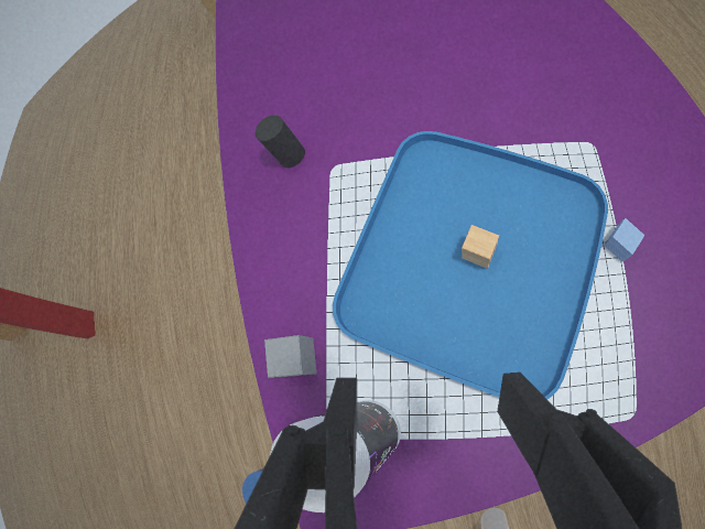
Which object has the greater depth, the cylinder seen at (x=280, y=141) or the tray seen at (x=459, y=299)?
the cylinder
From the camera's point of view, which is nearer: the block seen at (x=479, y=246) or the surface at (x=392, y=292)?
The block seen at (x=479, y=246) is nearer the lens.
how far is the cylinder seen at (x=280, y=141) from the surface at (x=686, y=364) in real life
Somewhere around 54.9 centimeters.
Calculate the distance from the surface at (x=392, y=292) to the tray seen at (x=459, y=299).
About 7.3 centimeters apart.
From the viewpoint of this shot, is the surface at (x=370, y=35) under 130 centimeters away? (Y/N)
Y
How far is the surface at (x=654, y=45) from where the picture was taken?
It's roughly 124.0 centimeters from the lens.
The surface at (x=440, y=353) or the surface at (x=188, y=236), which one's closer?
The surface at (x=440, y=353) is the nearer one.
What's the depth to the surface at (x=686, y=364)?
The surface at (x=686, y=364) sits about 27.8 centimeters away.
